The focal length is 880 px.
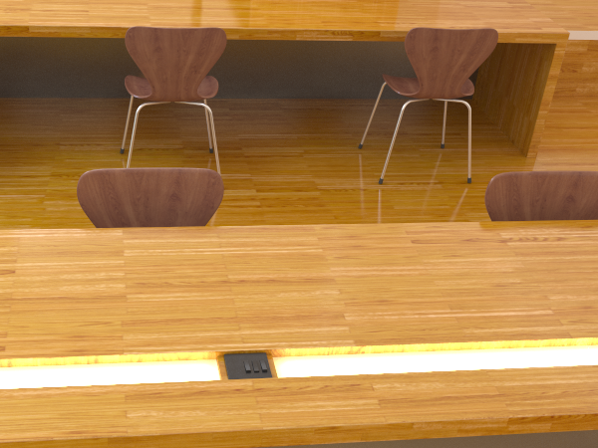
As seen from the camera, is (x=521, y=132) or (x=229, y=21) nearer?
(x=229, y=21)

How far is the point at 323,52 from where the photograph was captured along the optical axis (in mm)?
4622

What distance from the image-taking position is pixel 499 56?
4602 mm

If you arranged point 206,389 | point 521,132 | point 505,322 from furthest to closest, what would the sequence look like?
point 521,132 > point 505,322 > point 206,389

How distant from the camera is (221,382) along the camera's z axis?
1.74m

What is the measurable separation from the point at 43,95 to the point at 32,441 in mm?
3170

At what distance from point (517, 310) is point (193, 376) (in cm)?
78

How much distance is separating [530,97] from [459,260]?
2.25 m

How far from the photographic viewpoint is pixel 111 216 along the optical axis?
7.70 feet

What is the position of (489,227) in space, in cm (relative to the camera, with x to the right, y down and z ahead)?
(51, 1, 241)

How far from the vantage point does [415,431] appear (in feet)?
5.64

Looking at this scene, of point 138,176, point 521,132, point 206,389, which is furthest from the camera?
point 521,132

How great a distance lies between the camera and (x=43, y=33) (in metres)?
3.56

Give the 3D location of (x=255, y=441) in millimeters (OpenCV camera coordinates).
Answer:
(-82, 412, 1653)

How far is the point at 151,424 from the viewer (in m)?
1.62

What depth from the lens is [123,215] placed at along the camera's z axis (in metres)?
2.36

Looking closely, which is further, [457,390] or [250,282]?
[250,282]

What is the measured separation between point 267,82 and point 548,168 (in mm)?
1464

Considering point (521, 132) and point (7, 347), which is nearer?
point (7, 347)

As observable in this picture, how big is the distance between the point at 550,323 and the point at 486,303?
0.15m

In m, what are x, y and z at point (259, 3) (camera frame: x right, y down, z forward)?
(-0.18, -0.99, 4.05)

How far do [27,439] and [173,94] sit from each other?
85.9 inches

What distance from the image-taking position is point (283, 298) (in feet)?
6.65
